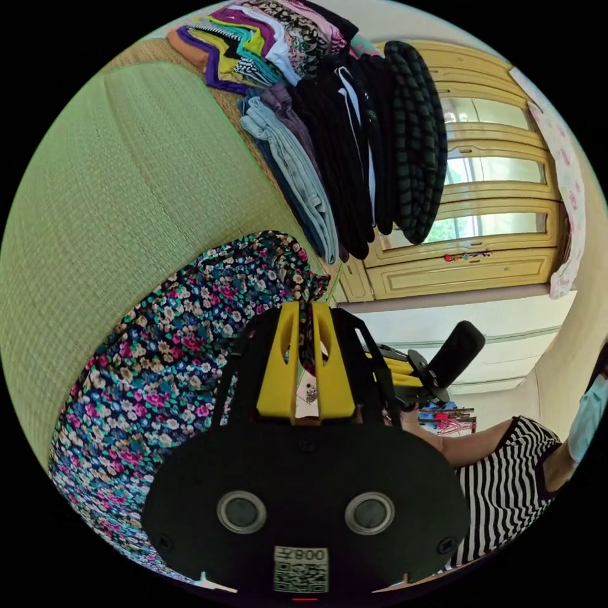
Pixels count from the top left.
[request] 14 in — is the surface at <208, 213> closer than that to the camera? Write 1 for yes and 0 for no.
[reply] 1
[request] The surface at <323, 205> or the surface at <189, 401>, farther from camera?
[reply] The surface at <323, 205>, by depth.
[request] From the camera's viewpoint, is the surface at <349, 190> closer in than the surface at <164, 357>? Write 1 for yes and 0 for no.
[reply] 0
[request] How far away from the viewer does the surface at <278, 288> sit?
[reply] 10.8 in from the camera.
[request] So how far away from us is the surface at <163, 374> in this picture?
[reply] 5.2 in from the camera.
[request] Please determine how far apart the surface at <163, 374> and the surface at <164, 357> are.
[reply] About 0.7 in, straight-line.
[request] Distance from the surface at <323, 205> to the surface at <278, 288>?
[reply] Just about 7.9 in.
